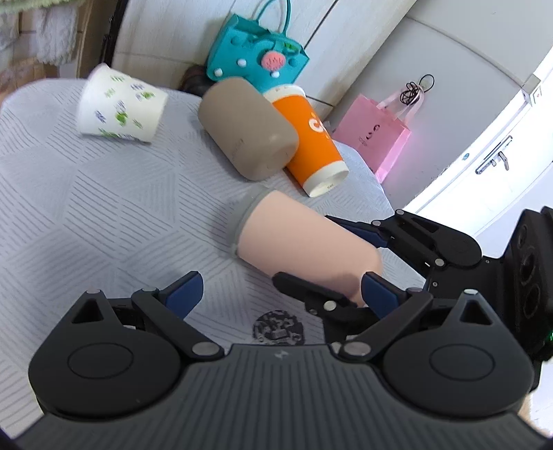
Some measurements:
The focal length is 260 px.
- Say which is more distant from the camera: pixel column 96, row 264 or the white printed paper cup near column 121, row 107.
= white printed paper cup near column 121, row 107
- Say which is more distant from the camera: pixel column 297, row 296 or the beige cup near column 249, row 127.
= beige cup near column 249, row 127
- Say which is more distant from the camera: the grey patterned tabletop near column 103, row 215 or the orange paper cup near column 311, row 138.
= orange paper cup
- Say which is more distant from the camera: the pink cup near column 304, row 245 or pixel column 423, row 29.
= pixel column 423, row 29
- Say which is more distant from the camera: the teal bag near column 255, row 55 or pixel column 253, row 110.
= teal bag near column 255, row 55
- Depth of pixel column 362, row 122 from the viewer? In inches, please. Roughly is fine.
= 38
